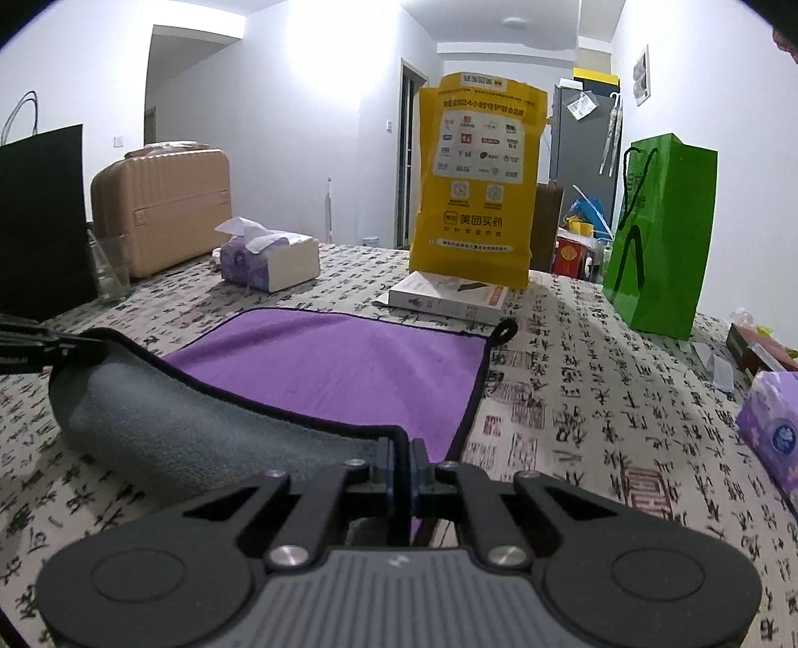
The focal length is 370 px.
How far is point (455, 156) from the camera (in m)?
0.431
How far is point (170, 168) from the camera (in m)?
0.537
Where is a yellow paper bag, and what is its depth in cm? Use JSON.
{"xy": [480, 142], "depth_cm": 41.2}
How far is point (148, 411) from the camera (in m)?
0.163
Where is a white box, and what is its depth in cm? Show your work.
Position in the image: (425, 291)
Edges: (393, 286), (503, 306)
Size in pixels = √((503 - 393)² + (306 - 286)²) = 112 px
Real size ≈ 13.4 cm
Depth = focal length × real size / size in pixels = 370 × 13.4 / 112 = 44.3 cm
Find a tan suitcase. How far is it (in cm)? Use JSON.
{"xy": [167, 201], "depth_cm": 55.6}
